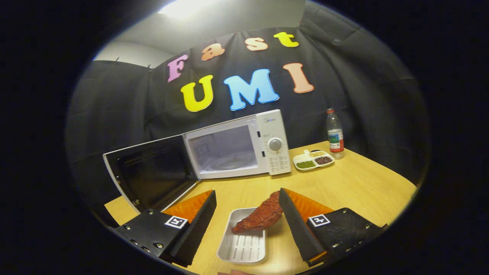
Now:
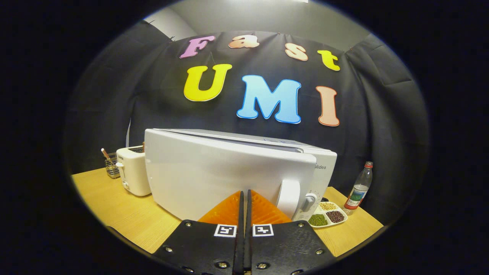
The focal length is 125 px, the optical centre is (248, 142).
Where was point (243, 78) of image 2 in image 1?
[225, 81]
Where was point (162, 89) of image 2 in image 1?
[168, 110]
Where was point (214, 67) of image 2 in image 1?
[199, 81]
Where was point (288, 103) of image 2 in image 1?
[265, 87]
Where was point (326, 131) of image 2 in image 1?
[305, 97]
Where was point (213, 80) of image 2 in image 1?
[203, 91]
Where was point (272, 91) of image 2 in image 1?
[249, 83]
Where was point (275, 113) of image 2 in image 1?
[257, 98]
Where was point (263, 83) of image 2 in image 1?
[240, 79]
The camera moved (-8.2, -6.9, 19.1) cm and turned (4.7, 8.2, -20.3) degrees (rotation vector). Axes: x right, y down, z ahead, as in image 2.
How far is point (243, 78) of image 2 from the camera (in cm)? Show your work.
In image 1: (225, 81)
Lens distortion: too large to triangulate
Depth by eye: about 60.8 cm
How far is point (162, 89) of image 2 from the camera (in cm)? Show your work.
In image 1: (168, 110)
Lens distortion: too large to triangulate
Depth by eye: about 61.8 cm
